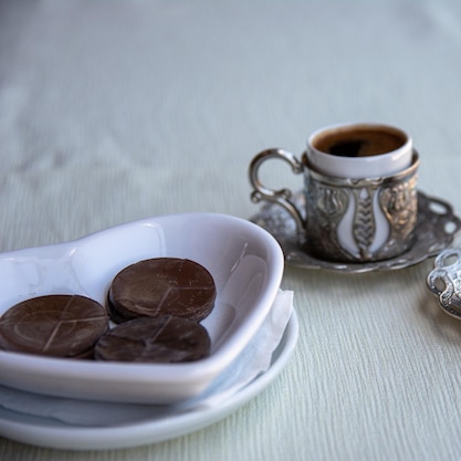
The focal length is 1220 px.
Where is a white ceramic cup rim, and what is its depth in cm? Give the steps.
Pixel: (360, 163)
Edge pixels: (306, 155), (412, 155)
Span in pixels = 412 - 306 = 106 px
Physical span ≈ 5.8 cm
Depth = focal length · physical span / span in pixels = 1220 · 5.8 / 106 = 66.8 cm
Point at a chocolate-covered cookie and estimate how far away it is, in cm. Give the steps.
Pixel: (154, 341)
Edge pixels: (96, 344), (208, 337)
Span in pixels = √((208 - 96)² + (344 - 337)²) = 112 px
Physical span ≈ 4.9 cm
Depth = focal length · physical span / span in pixels = 1220 · 4.9 / 112 = 53.4 cm
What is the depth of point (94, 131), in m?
0.875
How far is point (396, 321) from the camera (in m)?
0.619
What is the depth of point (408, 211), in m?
0.685
